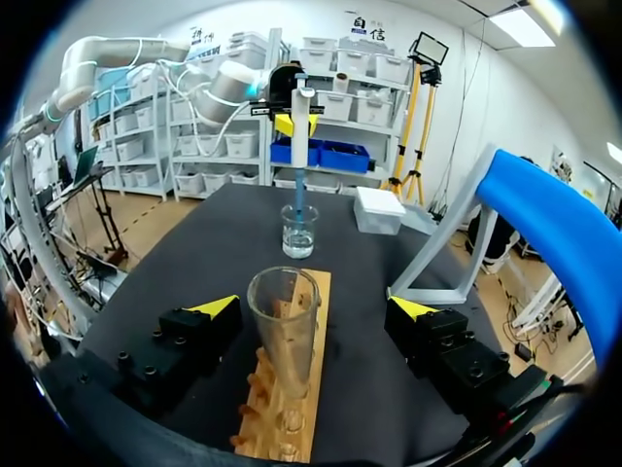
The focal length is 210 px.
Straight-line distance, the point at column 212, row 212 to the point at column 295, row 232? (Unit: metres) Answer in JSON.
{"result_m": 0.3}
Guess how far the point at column 212, row 212 is from the lens. (Unit: metres) Answer in JSON.
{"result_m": 0.5}
How far from the point at column 465, row 104 is the point at column 322, row 312? (Unit: metres) Answer in JSON.
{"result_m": 2.7}
How far away does the point at column 322, row 312 sit from the point where this was shot? (Unit: metres) Answer in JSON.
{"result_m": 0.2}
How far is it from the point at column 192, row 195 over to the point at column 320, row 74? (Unit: metres) Answer in JSON.
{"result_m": 1.8}
How much larger is the depth of the point at column 458, row 241 than that of the point at column 320, row 74? (Unit: metres) Answer in JSON.
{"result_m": 0.7}
Please tell me the depth of the point at column 295, row 232 as seen from the camera. (Unit: metres) Answer in JSON.
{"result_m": 0.3}
From the viewpoint of this shot, is the point at column 192, row 195 under 0.86 metres away? Answer in JSON.
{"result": false}
